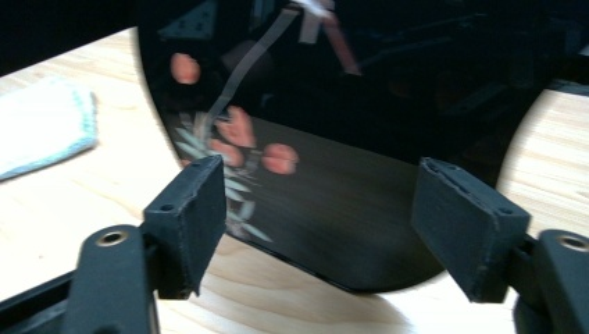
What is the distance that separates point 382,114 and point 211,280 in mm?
146

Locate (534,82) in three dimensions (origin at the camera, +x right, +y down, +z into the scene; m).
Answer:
(0.074, -0.026, 0.092)

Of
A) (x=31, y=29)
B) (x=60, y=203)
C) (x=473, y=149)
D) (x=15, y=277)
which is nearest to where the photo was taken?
(x=473, y=149)

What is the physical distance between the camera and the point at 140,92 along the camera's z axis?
0.38 m

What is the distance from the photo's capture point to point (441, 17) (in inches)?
3.78

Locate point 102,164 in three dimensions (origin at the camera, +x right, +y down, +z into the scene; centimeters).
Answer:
(-17.8, -0.2, 27.9)

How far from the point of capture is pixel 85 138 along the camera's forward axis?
0.29 metres

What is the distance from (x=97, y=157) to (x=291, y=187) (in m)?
0.22

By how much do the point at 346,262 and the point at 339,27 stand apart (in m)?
0.12

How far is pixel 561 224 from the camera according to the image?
0.21 metres

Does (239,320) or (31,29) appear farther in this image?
(31,29)

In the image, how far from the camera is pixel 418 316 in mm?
171

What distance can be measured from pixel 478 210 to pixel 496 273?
0.02 m

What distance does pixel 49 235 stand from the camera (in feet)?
0.73

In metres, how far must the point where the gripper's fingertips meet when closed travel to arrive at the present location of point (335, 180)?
0.03

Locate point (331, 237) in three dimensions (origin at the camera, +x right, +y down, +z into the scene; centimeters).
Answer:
(2.1, 3.9, 16.7)

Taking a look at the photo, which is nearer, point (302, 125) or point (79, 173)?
point (302, 125)

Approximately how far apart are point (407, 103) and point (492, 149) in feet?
0.11

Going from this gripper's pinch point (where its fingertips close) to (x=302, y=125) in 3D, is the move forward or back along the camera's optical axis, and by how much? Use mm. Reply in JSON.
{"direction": "forward", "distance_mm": 20}

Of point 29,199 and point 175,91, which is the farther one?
point 29,199

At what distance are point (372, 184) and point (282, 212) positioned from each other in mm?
68

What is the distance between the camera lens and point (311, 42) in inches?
4.76

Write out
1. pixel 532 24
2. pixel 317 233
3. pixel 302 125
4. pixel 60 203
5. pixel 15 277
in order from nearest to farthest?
pixel 532 24
pixel 302 125
pixel 317 233
pixel 15 277
pixel 60 203

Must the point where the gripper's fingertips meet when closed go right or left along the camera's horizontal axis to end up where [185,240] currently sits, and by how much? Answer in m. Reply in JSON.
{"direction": "left", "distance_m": 0.035}

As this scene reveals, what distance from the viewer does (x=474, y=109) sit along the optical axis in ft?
0.34

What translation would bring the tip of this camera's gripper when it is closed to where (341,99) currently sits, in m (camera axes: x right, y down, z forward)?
(0.011, -0.035, 0.013)

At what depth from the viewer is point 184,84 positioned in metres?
0.17
